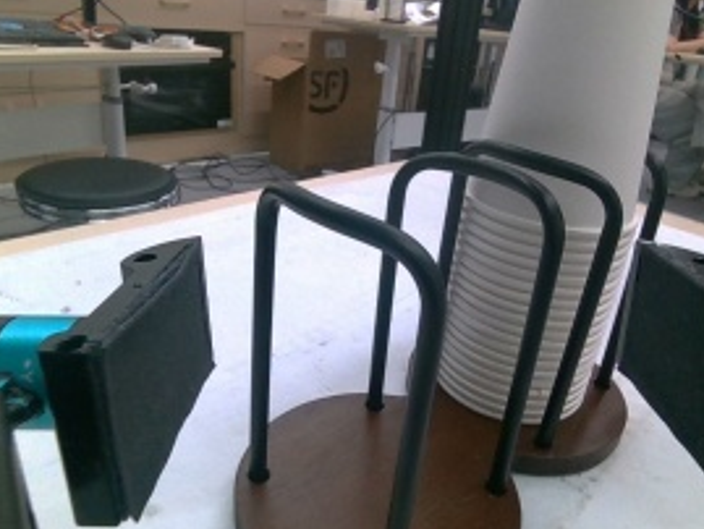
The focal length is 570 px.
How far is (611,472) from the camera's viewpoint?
0.246 m

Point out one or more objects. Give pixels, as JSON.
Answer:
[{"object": "cup holder", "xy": [386, 504]}]

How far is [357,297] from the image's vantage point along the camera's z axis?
1.226ft

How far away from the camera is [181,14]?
257.9cm

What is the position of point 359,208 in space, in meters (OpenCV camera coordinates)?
(0.008, -0.053, 0.536)

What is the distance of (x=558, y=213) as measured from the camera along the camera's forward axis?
0.176 meters

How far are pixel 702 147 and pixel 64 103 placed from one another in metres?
3.046

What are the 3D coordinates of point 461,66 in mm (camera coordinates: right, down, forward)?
(288, -516, 1478)

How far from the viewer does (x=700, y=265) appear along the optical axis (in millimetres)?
92

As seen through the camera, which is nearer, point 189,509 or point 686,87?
point 189,509

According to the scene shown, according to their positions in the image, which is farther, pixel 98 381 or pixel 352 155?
pixel 352 155

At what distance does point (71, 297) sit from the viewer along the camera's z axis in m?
0.343

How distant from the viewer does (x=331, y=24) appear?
8.371 ft

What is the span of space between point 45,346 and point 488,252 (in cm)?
19.0

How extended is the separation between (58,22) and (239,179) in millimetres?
1076

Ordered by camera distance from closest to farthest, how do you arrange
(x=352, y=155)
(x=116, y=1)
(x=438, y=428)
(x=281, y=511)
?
1. (x=281, y=511)
2. (x=438, y=428)
3. (x=116, y=1)
4. (x=352, y=155)

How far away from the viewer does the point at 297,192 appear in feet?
0.483

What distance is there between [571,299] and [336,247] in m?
0.242
